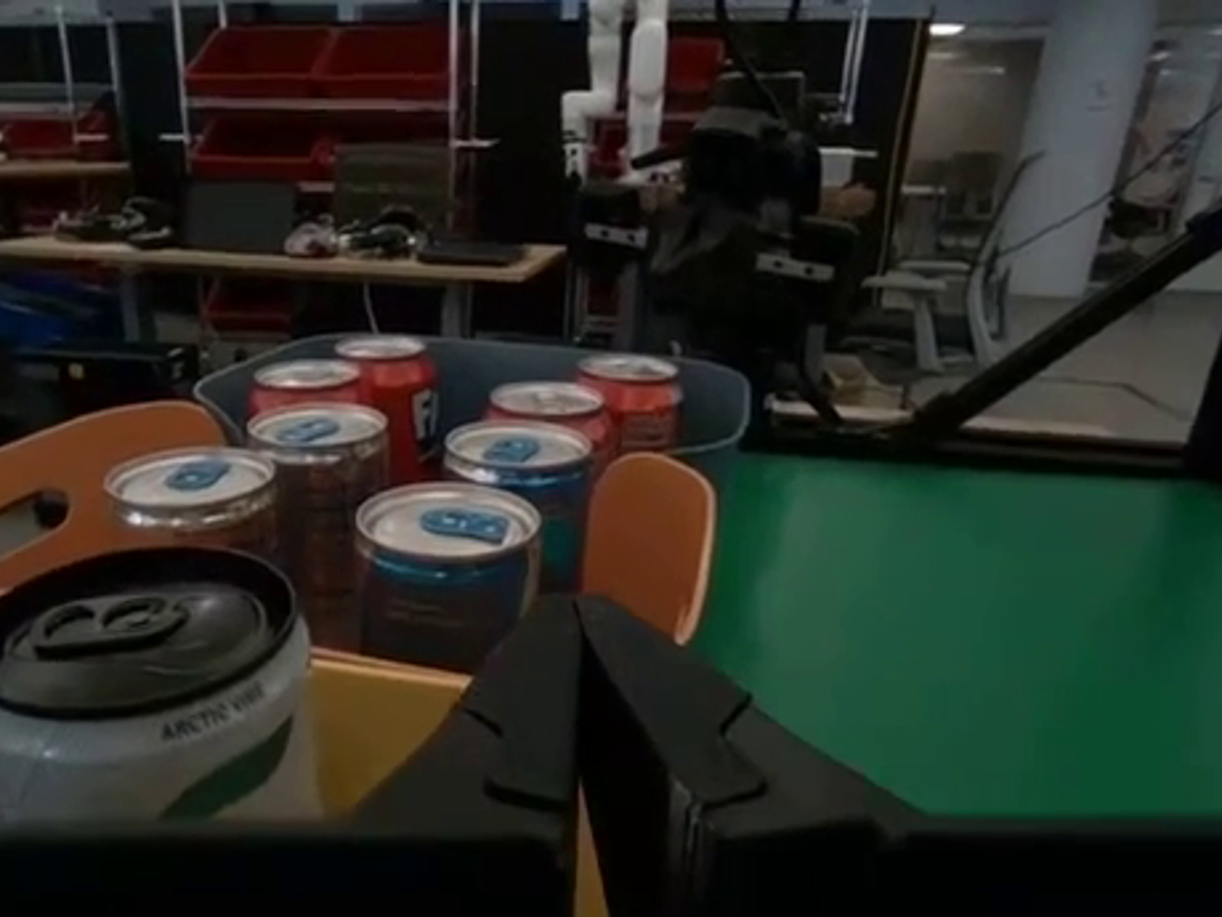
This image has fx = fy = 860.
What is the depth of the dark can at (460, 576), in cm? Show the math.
Actual span: about 4.8 cm
Edges: (362, 576), (537, 576)
Span in pixels = 537 - 362 = 175 px
Distance = focal length * actual span / span in pixels = 860 * 4.8 / 175 = 23.6 cm
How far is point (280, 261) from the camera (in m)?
2.51
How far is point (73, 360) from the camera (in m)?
2.43
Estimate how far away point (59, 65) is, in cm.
445.5
